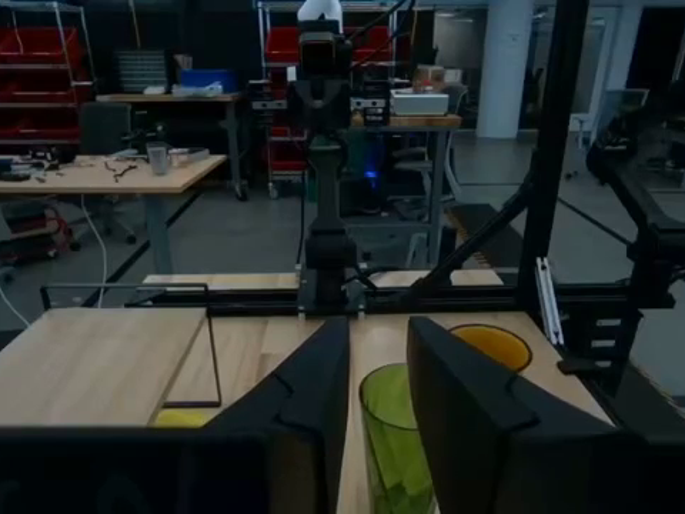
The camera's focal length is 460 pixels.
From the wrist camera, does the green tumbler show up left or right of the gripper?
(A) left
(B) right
B
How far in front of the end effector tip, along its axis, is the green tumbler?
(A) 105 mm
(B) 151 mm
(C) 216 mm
C
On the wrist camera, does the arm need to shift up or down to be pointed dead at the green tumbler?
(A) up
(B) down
B
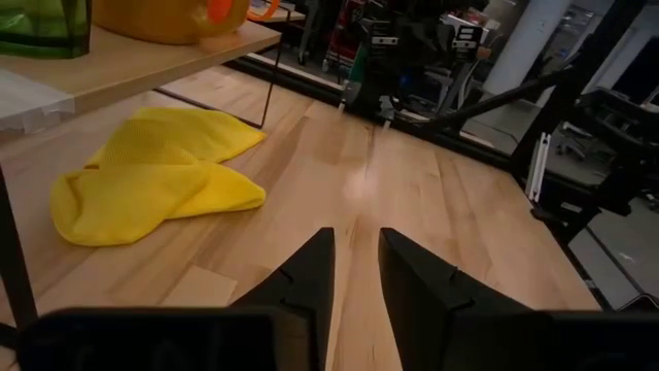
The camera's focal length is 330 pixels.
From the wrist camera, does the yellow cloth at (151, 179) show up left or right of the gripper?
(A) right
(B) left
B
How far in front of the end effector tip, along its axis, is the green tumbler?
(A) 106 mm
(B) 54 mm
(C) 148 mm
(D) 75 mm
A
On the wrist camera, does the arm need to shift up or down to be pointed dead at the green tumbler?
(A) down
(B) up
B
